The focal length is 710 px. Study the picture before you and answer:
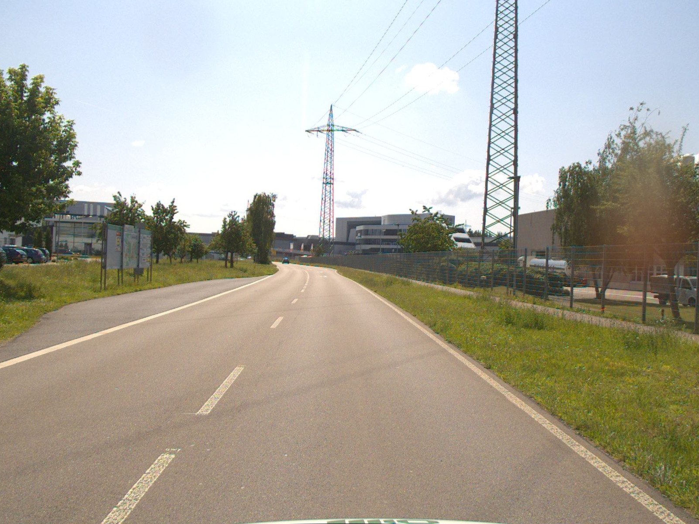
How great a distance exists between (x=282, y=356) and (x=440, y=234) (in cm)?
5146

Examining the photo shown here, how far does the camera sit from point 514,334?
1407 cm

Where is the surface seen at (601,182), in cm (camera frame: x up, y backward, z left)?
(499, -4648, -1659)

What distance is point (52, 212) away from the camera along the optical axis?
2569 centimetres

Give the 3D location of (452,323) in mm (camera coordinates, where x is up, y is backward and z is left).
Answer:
(-1330, -16017, -2347)

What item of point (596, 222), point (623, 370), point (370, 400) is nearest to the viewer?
point (370, 400)

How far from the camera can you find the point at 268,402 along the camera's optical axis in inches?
296

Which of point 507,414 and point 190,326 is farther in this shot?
point 190,326

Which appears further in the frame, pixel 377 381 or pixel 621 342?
pixel 621 342

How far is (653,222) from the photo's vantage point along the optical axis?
68.5 ft

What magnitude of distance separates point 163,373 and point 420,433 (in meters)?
4.29

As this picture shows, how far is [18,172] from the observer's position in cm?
2328

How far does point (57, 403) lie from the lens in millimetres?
7351

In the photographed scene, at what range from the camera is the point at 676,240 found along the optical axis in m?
20.4

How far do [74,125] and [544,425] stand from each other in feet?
72.7

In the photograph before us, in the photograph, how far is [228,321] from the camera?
17.1 meters

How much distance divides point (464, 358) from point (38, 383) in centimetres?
620

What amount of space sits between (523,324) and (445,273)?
29.5 meters

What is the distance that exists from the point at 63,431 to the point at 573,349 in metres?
8.29

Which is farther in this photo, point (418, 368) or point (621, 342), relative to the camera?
point (621, 342)

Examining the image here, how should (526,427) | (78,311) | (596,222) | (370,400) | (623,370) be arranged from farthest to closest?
(596,222)
(78,311)
(623,370)
(370,400)
(526,427)

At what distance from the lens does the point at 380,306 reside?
23.6m

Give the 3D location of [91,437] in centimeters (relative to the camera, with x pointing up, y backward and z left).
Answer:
(-141, -596, 218)
